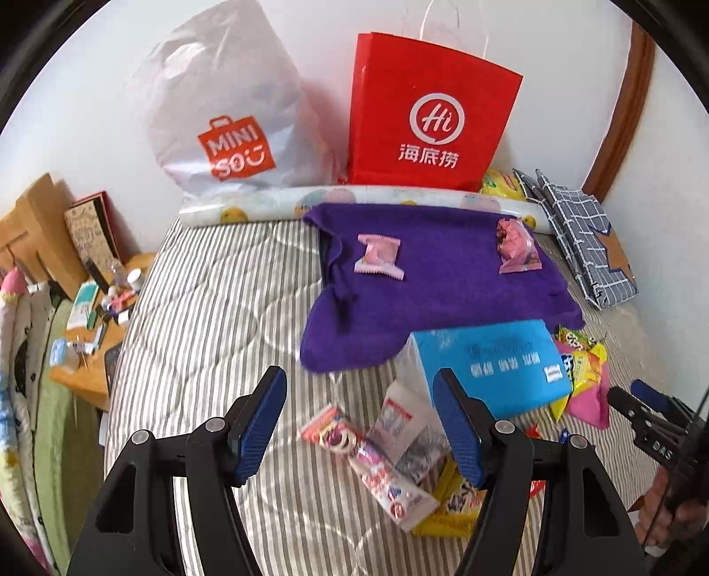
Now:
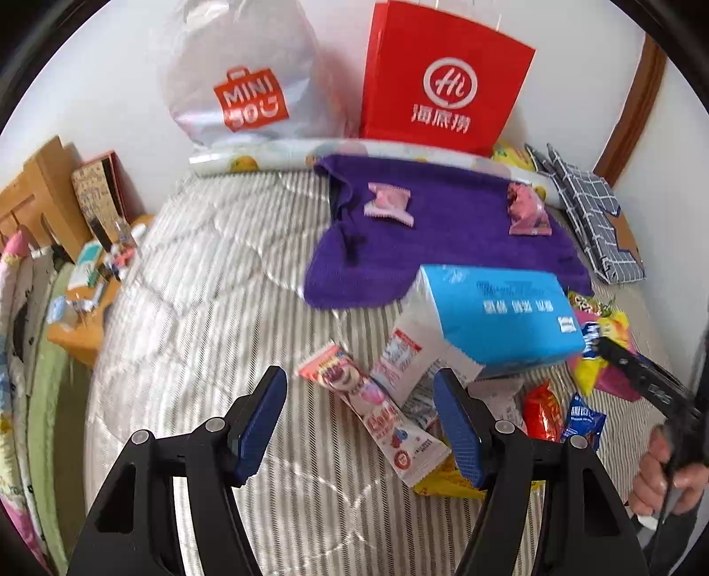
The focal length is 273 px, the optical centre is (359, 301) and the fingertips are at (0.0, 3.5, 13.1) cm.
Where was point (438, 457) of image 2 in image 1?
[429, 508]
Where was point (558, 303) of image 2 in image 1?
[545, 352]
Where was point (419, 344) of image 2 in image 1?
[410, 412]
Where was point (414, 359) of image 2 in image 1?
[405, 426]
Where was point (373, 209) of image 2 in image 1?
[364, 266]
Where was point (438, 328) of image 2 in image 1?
[427, 397]
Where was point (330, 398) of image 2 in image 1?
[331, 458]
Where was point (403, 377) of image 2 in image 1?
[396, 442]
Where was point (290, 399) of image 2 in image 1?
[294, 458]
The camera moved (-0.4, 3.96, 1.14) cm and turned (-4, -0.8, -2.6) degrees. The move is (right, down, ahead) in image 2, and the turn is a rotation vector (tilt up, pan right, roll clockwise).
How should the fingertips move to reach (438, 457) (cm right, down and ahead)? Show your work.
Same point in image 1: (429, 508)
Lens distortion: too large to triangulate
Depth by eye ≈ 14.1 cm
Right of the camera ≈ 4.7 cm
Down from the camera ≈ 9.4 cm
From the fingertips = (right, down, depth) - fingertips = (4.7, 9.4, 14.1) - (0.0, 3.5, 13.1) = (4.7, 5.9, 1.0) cm
Between the fingers? no
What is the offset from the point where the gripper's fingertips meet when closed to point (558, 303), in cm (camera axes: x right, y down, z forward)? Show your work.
Same point in image 1: (545, 352)
Lens distortion: too large to triangulate
Depth by eye ≈ 19.9 cm
Right of the camera ≈ 17.9 cm
Down from the camera ≈ 0.2 cm
From the fingertips = (right, down, depth) - fingertips = (17.9, 0.2, 19.9) - (0.0, 3.5, 13.1) = (17.9, -3.3, 6.8) cm
Between the fingers? no
